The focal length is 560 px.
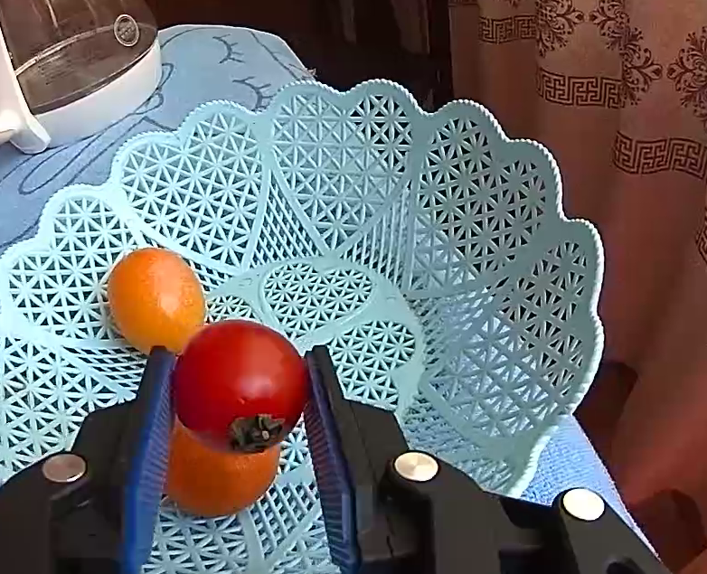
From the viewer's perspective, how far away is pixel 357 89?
0.758 feet

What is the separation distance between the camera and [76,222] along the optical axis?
21.8cm

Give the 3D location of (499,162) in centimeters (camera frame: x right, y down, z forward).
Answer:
(5.6, -4.5, 20.0)

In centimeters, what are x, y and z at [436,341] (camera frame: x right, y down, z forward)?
(3.1, 2.0, 20.5)

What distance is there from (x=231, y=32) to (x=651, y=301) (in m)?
0.68

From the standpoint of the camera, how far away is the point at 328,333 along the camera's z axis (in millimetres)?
214

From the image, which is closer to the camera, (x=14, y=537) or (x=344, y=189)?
(x=14, y=537)

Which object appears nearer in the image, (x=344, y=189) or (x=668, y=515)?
(x=344, y=189)

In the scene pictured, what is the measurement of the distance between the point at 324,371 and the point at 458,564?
55 millimetres

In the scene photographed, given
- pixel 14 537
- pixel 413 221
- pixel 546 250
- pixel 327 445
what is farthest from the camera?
pixel 413 221

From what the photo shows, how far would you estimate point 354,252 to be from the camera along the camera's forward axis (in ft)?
0.79

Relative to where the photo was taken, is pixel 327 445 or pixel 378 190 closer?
pixel 327 445

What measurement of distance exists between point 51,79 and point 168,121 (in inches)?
3.64

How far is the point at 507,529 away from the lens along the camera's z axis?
3.03 inches

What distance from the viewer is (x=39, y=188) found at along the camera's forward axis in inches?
12.22

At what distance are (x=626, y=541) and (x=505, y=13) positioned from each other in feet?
3.36

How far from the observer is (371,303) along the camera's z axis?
8.72 inches

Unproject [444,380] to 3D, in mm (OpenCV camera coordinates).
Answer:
(32, 32, 191)

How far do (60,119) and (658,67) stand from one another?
0.62 m

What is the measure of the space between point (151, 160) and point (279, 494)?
158mm

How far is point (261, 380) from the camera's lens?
0.11m

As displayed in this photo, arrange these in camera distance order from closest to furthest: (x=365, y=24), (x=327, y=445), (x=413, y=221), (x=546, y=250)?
(x=327, y=445) < (x=546, y=250) < (x=413, y=221) < (x=365, y=24)

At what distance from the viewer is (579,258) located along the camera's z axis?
157mm
